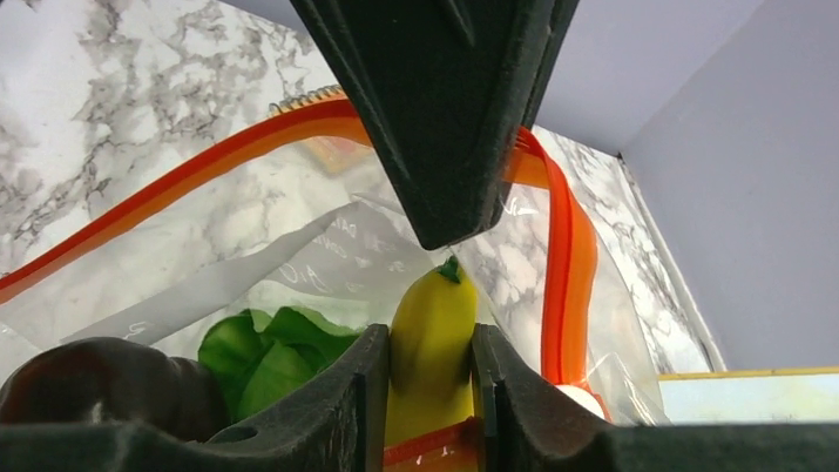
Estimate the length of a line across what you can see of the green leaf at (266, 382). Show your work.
True size ≈ 2.7 cm
Edge pixels: (237, 407), (300, 355)
Apparent size = √((300 - 237)² + (407 - 355)²) = 82 px
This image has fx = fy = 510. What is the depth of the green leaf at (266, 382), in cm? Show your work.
Depth = focal length × true size / apparent size = 510 × 2.7 / 82 = 16.8 cm
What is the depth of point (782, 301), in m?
0.565
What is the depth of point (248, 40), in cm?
50.4
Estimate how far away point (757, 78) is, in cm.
64.0
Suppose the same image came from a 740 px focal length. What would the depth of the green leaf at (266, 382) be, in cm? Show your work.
Depth = focal length × true size / apparent size = 740 × 2.7 / 82 = 24.4 cm
